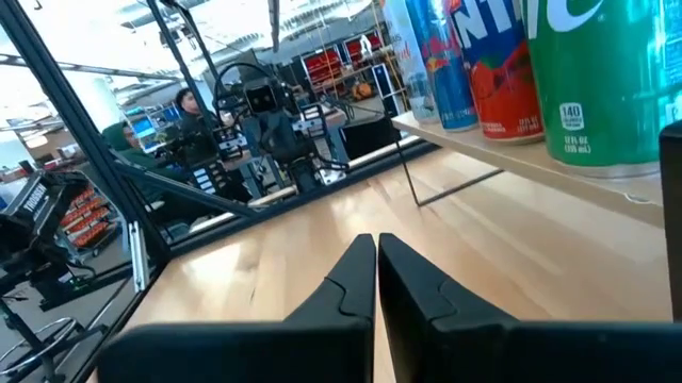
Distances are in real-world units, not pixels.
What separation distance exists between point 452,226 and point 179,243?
0.613 meters

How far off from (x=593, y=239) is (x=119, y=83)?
5.019 m

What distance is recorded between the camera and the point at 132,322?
0.554m

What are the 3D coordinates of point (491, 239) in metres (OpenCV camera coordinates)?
(0.173, 0.057, 0.403)

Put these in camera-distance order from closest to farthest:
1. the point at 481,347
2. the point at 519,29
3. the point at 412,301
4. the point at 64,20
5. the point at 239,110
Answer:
the point at 481,347 → the point at 412,301 → the point at 519,29 → the point at 239,110 → the point at 64,20

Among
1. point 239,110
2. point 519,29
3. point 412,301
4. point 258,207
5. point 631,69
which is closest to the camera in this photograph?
point 412,301

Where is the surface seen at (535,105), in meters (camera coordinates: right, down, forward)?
(0.124, -0.055, 0.223)

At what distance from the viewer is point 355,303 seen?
64 millimetres

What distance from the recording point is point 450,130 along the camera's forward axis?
0.332 m

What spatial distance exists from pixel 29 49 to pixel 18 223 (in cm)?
34.9

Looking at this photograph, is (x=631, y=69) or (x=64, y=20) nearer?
(x=631, y=69)

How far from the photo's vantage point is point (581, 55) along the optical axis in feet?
0.477

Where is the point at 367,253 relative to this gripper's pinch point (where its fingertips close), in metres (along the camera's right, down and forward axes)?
(-0.004, -0.003, -0.021)

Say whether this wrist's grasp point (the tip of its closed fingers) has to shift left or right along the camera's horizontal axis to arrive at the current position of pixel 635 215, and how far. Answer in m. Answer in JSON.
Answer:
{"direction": "right", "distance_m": 0.114}

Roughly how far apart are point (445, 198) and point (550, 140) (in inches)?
14.45

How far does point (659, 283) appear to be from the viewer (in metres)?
0.271

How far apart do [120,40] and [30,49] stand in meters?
4.360

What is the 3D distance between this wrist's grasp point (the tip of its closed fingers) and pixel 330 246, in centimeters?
43.8

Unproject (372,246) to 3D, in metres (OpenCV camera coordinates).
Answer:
(0.008, 0.015, 0.095)

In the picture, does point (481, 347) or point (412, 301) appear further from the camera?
point (412, 301)

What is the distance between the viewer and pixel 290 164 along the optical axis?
0.763m

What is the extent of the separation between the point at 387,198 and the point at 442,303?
0.570 metres

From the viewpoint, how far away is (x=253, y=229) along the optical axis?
75.5cm

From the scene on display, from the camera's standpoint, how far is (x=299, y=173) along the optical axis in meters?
0.772

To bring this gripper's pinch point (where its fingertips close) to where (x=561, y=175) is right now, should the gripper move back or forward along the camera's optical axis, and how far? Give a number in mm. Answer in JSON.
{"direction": "forward", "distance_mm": 71}

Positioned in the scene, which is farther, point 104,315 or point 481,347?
point 104,315

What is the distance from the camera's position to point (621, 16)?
5.24 inches
